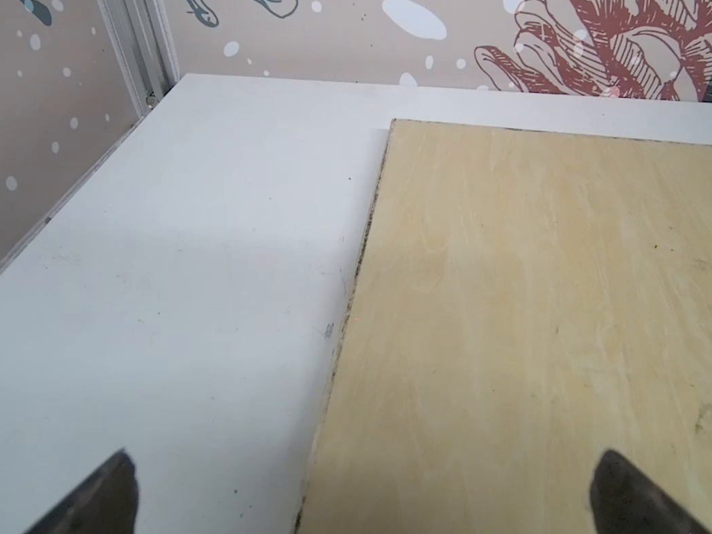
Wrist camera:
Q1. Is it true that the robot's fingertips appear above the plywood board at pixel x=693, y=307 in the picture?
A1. no

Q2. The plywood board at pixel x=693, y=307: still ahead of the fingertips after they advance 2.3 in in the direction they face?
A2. yes

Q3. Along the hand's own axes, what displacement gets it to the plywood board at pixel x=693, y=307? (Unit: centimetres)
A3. right by 15.7 cm, down by 4.8 cm and forward by 11.2 cm

